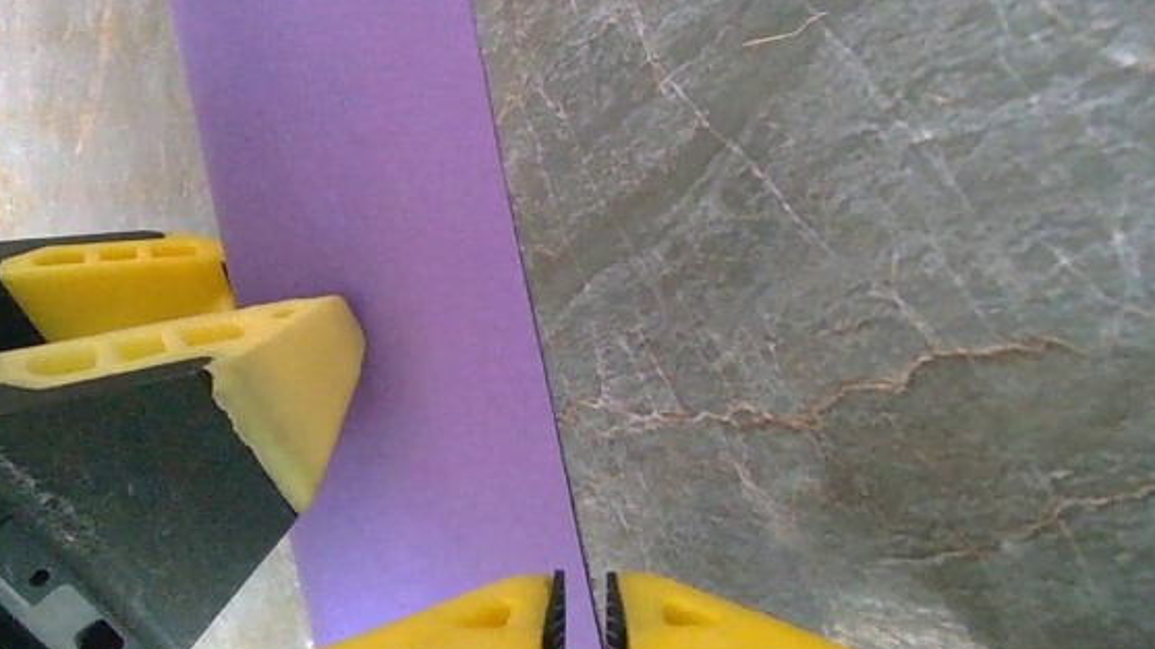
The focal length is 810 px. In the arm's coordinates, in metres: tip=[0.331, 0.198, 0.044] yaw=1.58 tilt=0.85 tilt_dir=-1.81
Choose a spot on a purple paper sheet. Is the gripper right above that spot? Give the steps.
Purple paper sheet: pixel (324, 23)
Where the gripper would land: (733, 529)
Offset right in the picture ≈ -0.101 m
Offset up in the picture ≈ 0.071 m
Picture right, in the arm's axes = (cos(yaw), sin(yaw)) = (cos(1.58), sin(1.58)) = (-0.009, 1.000)
Picture up, in the arm's axes = (-sin(yaw), cos(yaw)) = (-1.000, -0.009)
Move = offset right * picture right + offset up * picture up = -0.101 * (-0.009, 1.000) + 0.071 * (-1.000, -0.009) = (-0.070, -0.102) m
Target = tip + move = (0.331, 0.198) + (-0.070, -0.102) = (0.261, 0.096) m
Distance to move = sqrt((-0.070)^2 + (-0.102)^2) = 0.124 m
Lined up (within 0.02 m)? 0.124 >= 0.02, so no
